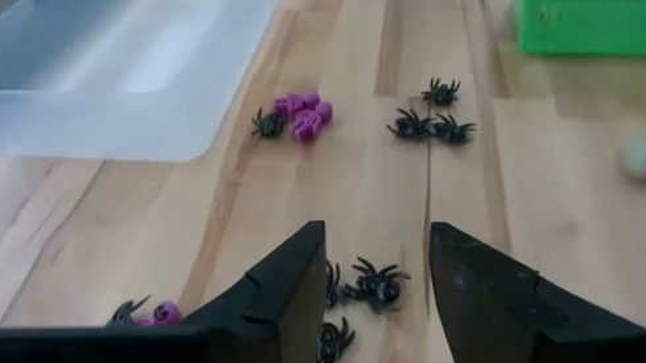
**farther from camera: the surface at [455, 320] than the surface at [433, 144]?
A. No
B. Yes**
A

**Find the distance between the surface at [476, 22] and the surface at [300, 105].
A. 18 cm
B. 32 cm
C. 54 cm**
A

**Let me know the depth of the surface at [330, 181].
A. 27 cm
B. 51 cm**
A

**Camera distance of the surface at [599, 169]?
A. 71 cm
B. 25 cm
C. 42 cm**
B

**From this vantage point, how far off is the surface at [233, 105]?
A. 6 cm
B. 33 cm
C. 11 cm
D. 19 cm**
B

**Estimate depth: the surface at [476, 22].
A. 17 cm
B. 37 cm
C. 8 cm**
B

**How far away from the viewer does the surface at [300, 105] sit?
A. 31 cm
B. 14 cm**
A

